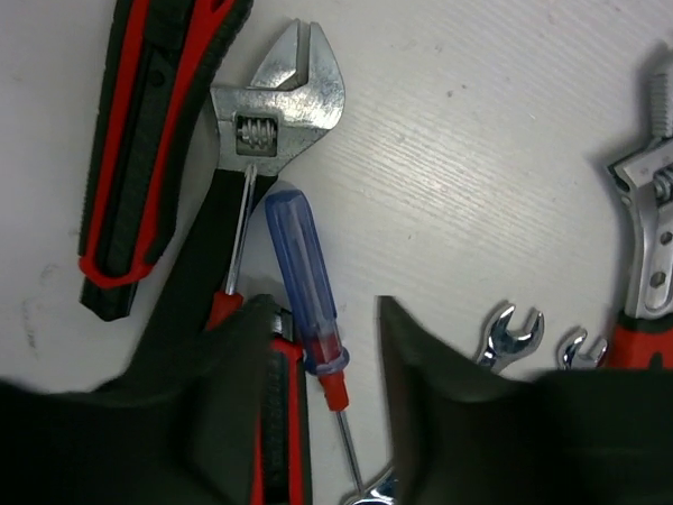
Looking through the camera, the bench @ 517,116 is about 18.1 cm away.
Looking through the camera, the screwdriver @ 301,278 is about 17.7 cm away.
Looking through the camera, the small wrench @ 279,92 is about 15.8 cm away.
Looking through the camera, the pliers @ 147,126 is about 15.5 cm away.
